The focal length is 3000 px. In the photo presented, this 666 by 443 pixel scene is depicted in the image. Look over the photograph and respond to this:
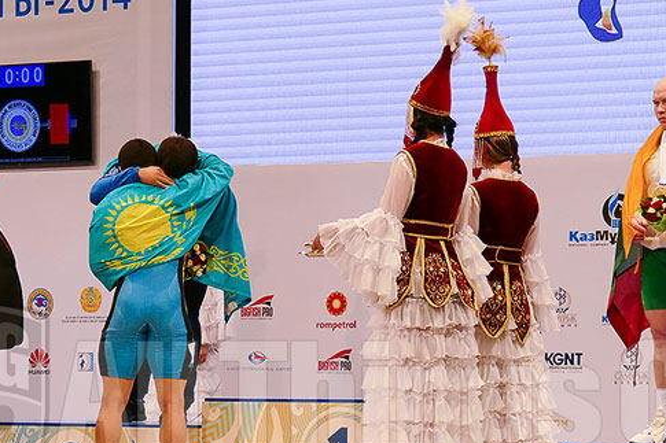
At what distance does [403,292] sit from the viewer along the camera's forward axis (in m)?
9.84

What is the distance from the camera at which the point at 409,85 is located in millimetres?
16557

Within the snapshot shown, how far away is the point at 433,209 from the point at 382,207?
0.60ft

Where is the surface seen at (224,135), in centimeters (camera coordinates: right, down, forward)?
(-63, -50, 1740)

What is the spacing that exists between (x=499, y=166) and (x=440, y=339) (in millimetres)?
1370

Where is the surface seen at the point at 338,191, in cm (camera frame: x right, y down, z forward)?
(3, -17, 1667)

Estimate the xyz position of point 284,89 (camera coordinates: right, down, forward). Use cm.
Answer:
(-27, -75, 1708)

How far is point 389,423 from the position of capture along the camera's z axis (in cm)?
974

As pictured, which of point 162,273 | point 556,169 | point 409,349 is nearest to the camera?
point 409,349

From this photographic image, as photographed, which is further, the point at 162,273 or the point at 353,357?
the point at 353,357

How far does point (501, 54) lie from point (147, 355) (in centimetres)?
182

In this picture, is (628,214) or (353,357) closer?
(628,214)

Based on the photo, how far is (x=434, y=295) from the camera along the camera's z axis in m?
9.90

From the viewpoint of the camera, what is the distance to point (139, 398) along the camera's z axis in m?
14.2

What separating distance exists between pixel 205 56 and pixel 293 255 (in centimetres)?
141

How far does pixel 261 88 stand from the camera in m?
17.2

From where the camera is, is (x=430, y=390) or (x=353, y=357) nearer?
(x=430, y=390)

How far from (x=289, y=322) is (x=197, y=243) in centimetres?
457

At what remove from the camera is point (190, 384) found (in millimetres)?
15002

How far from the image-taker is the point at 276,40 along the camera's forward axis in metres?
17.2

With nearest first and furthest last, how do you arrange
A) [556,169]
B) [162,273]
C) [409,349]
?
[409,349], [162,273], [556,169]

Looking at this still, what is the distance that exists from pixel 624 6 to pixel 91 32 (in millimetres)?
3873

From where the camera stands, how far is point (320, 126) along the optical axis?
1691cm
